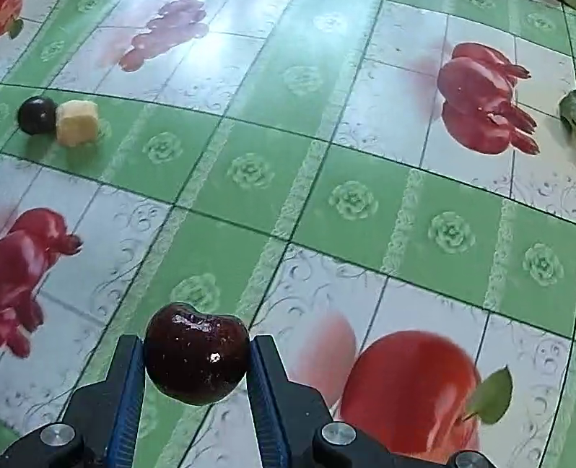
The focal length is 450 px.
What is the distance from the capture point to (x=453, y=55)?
0.250 meters

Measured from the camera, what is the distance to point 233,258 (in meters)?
0.202

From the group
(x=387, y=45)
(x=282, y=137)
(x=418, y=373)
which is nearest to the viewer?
(x=418, y=373)

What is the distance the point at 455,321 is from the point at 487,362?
0.077ft

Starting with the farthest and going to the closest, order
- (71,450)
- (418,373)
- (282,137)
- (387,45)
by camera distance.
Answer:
(387,45) → (282,137) → (418,373) → (71,450)

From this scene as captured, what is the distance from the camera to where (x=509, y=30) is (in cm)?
26.0

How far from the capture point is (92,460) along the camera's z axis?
0.067 m

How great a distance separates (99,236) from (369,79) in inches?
6.84

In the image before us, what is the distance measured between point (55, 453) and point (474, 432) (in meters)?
0.158

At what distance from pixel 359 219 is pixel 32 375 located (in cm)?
17.3

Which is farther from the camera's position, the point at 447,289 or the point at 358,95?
the point at 358,95

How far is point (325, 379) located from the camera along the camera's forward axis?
0.175 metres

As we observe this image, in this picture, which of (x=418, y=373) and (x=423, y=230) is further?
(x=423, y=230)

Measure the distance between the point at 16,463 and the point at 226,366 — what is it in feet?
0.198

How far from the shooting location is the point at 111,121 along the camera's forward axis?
247mm

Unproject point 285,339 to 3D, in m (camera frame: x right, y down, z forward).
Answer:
(0.000, 0.044, 0.184)

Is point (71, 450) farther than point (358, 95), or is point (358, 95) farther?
point (358, 95)

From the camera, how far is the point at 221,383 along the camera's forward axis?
0.370 ft

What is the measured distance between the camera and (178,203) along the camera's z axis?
8.56 inches

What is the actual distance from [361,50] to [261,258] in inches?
5.79

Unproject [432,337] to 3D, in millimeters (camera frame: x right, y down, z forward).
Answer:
(63, 43, 180)

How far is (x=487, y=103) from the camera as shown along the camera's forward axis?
232 mm

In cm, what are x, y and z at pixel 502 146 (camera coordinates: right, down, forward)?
(11.8, -4.5, 21.8)
